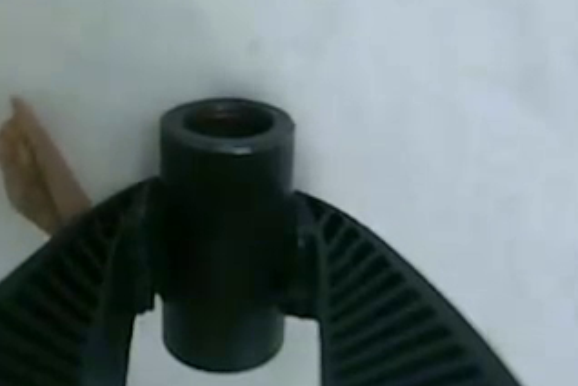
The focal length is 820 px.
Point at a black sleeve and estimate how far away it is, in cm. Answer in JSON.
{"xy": [226, 232], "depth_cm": 10.7}
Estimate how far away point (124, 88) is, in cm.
11.2
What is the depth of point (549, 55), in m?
0.11
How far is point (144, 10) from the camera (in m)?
0.11
